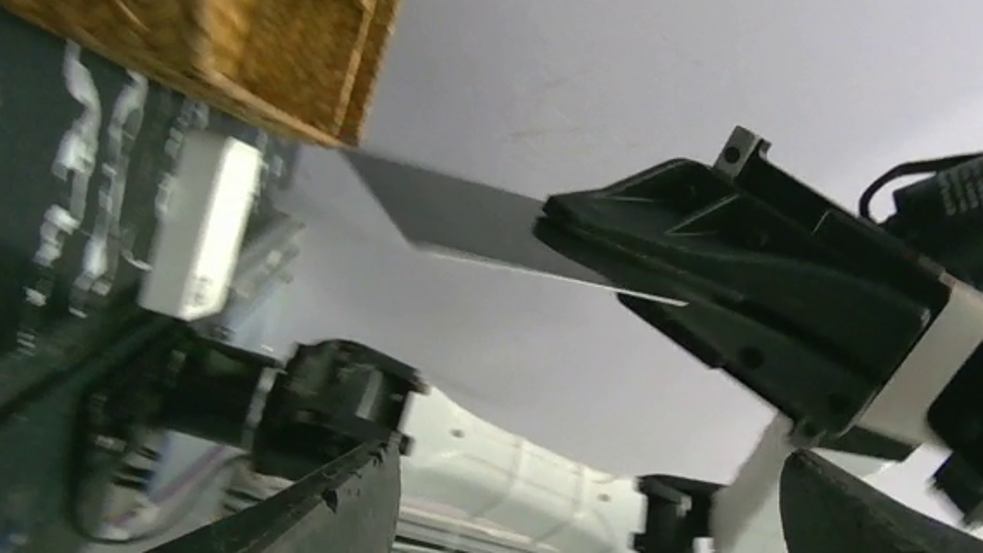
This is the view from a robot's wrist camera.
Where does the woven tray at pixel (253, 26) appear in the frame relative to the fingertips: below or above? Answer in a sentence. In the frame, the woven tray at pixel (253, 26) is above the fingertips.
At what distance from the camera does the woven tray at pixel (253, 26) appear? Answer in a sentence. It's about 17.0 inches away.
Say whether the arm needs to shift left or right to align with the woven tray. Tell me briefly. Confirmed: left.
